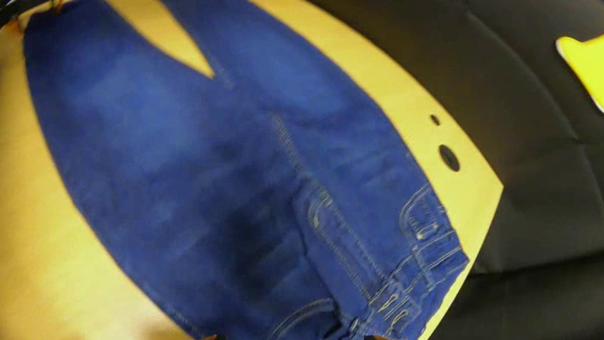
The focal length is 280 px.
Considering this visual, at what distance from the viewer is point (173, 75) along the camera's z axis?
0.831ft

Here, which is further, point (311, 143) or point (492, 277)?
point (492, 277)

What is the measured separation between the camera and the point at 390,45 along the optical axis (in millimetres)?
480

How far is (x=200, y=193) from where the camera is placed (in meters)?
0.20

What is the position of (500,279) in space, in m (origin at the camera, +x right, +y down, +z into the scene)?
(0.494, 0.271, 0.492)

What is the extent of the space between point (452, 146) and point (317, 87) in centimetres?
26.9

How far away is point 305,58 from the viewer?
0.36 m

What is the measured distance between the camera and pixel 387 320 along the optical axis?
20.0 centimetres

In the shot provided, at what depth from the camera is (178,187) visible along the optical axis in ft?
0.65

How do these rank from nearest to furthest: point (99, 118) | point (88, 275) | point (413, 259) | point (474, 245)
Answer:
point (88, 275) → point (99, 118) → point (413, 259) → point (474, 245)

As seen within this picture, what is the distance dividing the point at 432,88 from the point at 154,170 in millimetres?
500

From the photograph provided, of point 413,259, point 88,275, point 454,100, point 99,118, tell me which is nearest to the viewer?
point 88,275

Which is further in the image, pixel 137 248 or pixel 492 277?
pixel 492 277

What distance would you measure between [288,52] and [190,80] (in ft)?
0.50

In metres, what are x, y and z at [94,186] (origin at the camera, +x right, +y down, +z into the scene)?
(-0.158, 0.006, 0.168)

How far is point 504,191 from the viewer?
1.527 ft

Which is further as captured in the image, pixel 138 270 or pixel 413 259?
pixel 413 259

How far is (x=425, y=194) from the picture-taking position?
0.32 m

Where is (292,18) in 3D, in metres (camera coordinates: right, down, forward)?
(-0.015, -0.330, 0.448)

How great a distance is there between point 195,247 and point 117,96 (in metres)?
0.18

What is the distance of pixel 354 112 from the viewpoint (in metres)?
0.34

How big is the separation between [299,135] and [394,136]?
0.14 m

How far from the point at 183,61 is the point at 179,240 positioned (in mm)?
227
